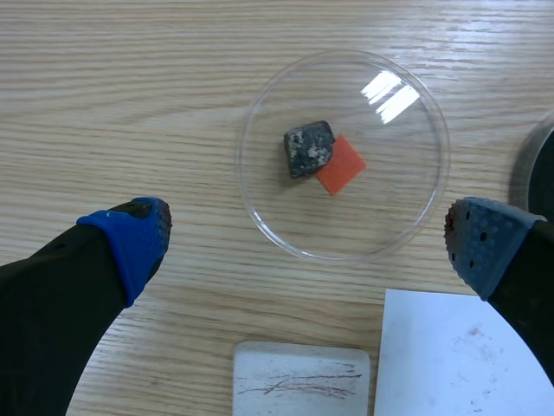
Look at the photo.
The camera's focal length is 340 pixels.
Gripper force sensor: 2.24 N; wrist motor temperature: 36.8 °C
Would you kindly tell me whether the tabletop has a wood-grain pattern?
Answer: Yes, the tabletop has a light wood-grain pattern.
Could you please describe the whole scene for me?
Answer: A clear round dish on a light wood-grain table holds a dark speckled rock and a red-orange square. Below it are a white tile with reddish-brown streaks and a white sheet, and part of a dark round object is visible at the right edge. Two black gripper fingers with blue tips reach in from the sides.
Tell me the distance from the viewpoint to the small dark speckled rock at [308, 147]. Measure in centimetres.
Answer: 13.5cm
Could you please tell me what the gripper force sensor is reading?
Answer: The gripper force sensor is reading 2.24 N.
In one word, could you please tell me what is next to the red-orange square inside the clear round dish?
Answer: Rock
